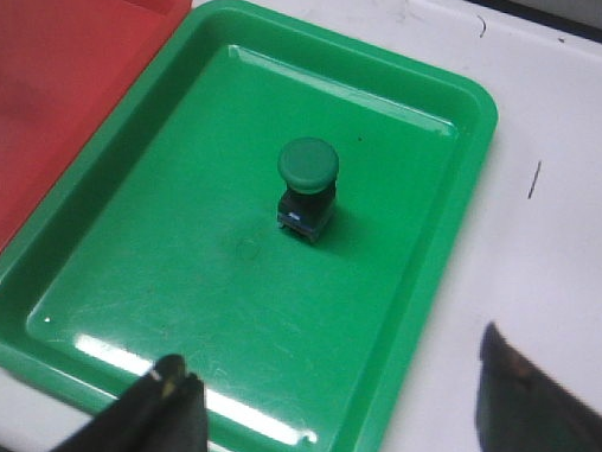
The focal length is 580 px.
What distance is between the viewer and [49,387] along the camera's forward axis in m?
0.338

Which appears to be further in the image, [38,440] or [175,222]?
[175,222]

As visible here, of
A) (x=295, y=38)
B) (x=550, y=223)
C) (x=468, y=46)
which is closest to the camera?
(x=550, y=223)

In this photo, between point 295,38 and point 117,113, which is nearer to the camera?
point 117,113

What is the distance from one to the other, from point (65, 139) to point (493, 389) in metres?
0.417

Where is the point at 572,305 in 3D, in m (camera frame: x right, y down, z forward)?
(0.186, 0.054, 0.393)

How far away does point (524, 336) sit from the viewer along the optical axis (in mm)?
382

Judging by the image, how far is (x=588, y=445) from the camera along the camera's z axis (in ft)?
0.244

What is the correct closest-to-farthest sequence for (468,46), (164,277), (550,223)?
(164,277) < (550,223) < (468,46)

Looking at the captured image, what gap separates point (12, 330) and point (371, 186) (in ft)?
0.839

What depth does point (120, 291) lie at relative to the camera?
1.278 ft

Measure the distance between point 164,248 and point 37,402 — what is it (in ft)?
0.394

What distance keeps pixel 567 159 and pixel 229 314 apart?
0.286 m

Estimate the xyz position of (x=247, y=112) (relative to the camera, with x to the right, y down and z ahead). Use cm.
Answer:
(-4.3, -9.0, 46.6)

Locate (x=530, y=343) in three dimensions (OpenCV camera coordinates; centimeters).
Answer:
(15.1, 7.7, 38.0)

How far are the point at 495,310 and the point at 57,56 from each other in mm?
395

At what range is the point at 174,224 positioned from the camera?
0.415m

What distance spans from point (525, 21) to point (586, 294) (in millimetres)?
262

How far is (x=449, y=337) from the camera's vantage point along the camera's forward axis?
380 mm

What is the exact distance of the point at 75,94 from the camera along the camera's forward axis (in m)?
0.471

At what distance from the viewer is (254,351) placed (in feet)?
1.215

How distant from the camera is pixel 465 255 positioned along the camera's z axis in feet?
1.343

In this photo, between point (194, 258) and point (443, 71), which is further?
point (443, 71)
